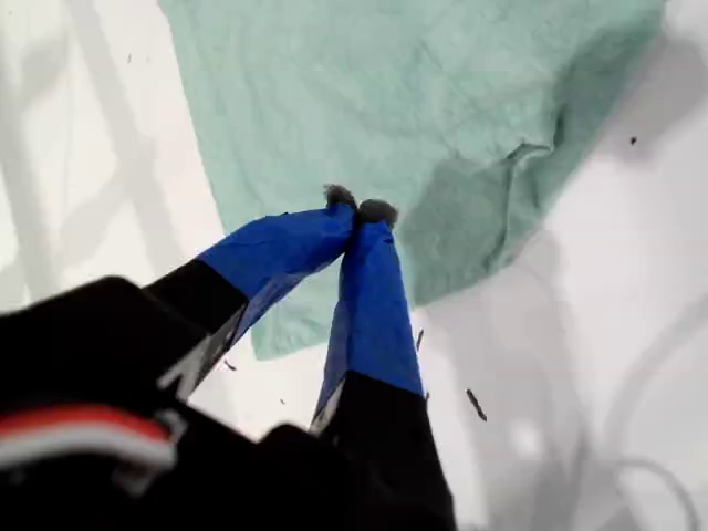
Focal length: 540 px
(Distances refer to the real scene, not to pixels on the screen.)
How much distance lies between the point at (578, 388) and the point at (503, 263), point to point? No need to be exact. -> roughly 7 cm
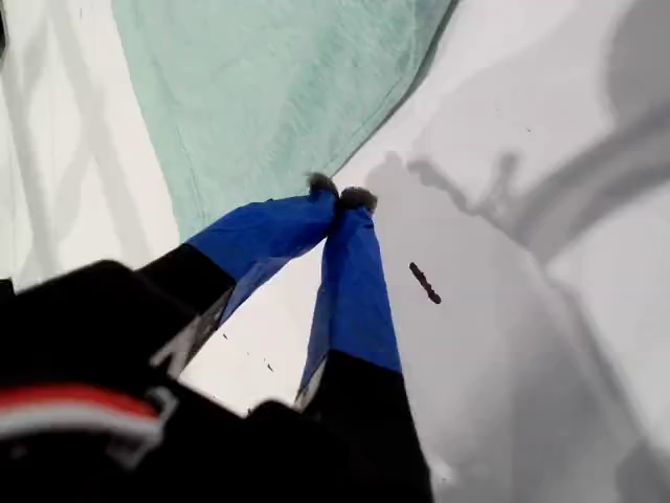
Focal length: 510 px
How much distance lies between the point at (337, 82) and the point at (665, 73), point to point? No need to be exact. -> roughly 11 cm
